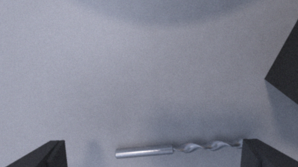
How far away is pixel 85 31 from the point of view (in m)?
0.12

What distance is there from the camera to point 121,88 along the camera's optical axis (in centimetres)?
12.9

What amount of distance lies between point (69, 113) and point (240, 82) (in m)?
0.09

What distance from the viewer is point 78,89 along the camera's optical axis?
0.13 metres

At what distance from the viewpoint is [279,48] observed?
0.12 metres

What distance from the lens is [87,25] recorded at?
121 mm

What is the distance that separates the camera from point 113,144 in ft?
0.46

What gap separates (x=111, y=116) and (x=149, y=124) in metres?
0.02

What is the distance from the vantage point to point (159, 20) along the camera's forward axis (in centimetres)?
11.9

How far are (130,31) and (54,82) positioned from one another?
0.04 meters

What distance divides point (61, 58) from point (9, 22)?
0.092 ft

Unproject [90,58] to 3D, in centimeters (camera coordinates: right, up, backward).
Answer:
(-2.7, 1.2, -12.5)

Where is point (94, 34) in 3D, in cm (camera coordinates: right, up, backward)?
(-2.5, 2.3, -12.2)

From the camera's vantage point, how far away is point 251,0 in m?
0.12

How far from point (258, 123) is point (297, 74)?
0.04 metres

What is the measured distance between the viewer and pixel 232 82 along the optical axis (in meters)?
0.13

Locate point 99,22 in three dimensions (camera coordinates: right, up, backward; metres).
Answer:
(-0.022, 0.028, -0.120)

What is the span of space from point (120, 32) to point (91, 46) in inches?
0.60
